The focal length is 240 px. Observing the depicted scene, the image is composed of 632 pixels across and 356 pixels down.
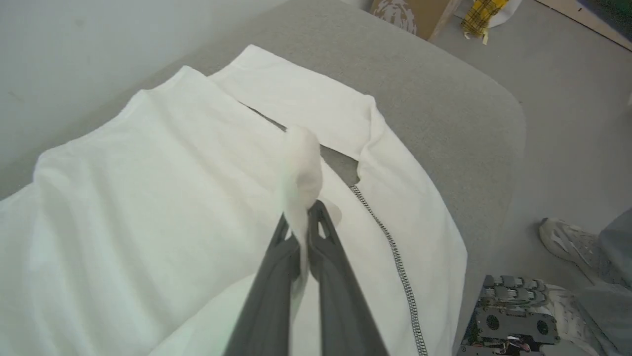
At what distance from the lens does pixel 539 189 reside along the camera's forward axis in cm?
74.4

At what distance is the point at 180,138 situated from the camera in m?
0.278

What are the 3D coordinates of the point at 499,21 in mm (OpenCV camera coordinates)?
(919, -743, 1170)

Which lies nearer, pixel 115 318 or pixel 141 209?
pixel 115 318

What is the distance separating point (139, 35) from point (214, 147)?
0.962ft

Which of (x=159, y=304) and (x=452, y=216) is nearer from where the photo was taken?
(x=159, y=304)

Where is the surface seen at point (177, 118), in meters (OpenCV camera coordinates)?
(-0.168, -0.064, 0.297)

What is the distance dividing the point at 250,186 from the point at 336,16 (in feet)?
1.335

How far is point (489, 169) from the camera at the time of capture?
0.304 m

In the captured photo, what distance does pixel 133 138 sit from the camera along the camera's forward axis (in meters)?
0.279

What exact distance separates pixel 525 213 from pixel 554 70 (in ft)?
2.749

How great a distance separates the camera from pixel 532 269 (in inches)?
24.26

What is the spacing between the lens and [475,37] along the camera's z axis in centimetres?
114.3

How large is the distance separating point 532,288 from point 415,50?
0.458 metres

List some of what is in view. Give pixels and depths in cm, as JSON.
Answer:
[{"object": "shoe", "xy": [563, 238], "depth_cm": 58.3}]

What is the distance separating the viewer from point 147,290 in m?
0.193

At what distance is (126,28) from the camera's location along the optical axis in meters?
0.372

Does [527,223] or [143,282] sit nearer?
[143,282]
